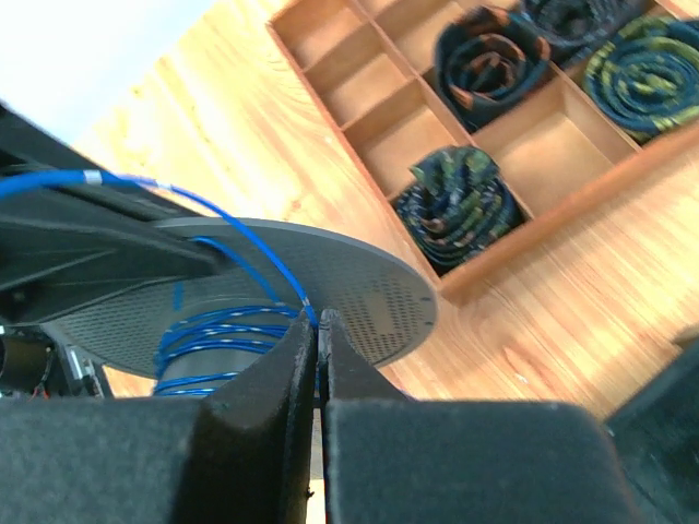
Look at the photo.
* **closer to camera (the point at [241, 227] vs the point at [460, 376]):** point at [241, 227]
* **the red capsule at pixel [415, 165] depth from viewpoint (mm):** Not found.
* **the point at [592, 168] camera depth (mm):** 383
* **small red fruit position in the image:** Not found.
* **big grey perforated plastic spool pixel:** [364, 286]
